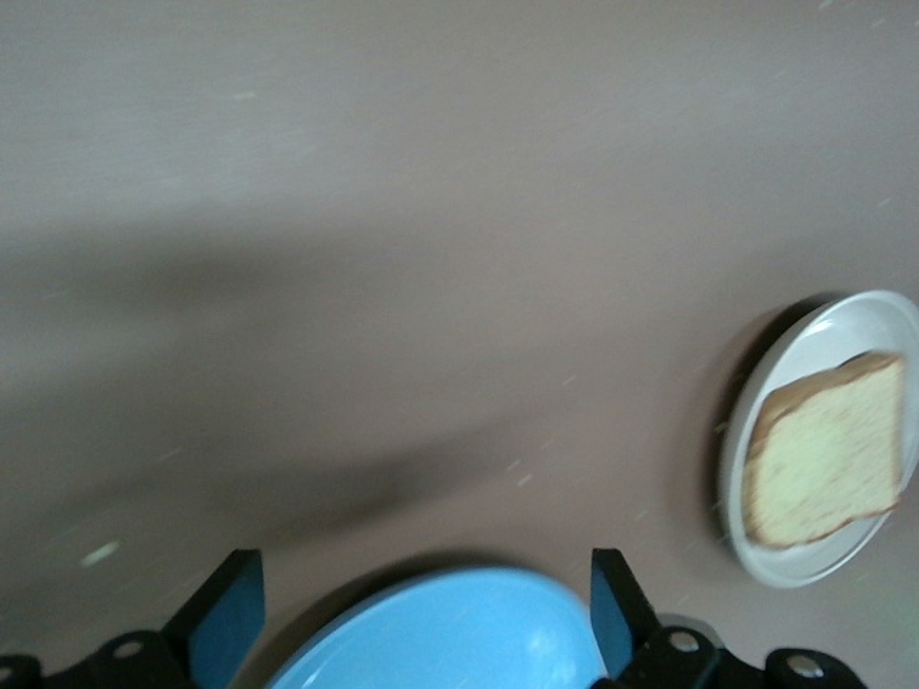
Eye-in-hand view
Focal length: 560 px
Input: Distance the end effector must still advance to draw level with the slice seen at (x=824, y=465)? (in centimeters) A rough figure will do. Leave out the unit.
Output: 19
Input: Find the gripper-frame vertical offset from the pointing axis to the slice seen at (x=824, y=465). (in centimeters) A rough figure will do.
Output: 3 down
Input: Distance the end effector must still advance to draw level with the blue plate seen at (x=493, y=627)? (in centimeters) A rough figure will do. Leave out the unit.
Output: 11
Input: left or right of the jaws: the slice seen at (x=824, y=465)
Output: right
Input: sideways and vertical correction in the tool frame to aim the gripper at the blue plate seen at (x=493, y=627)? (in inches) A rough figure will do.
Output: 1 to the right and 4 down
